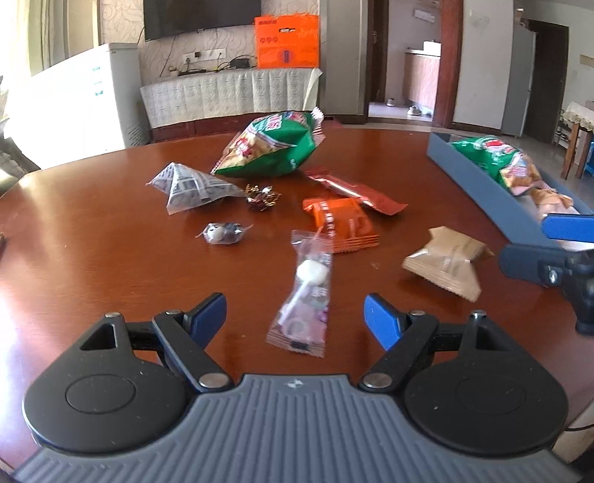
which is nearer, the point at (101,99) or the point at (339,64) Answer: the point at (101,99)
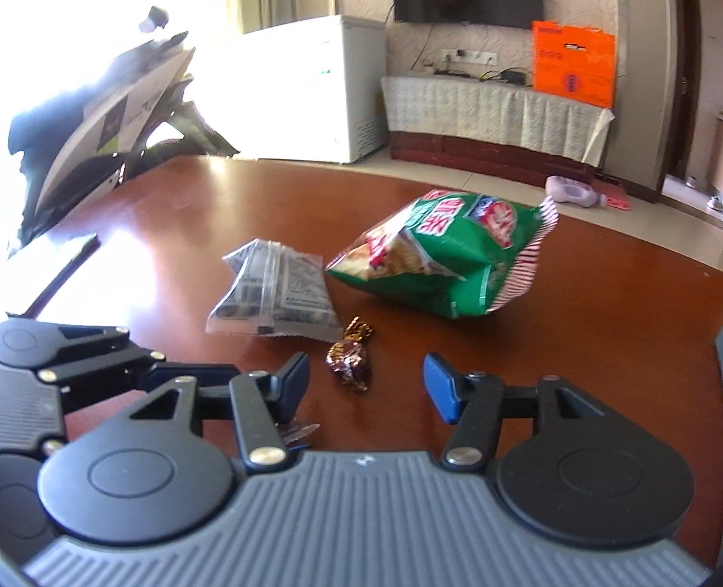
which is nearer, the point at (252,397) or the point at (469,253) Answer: the point at (252,397)
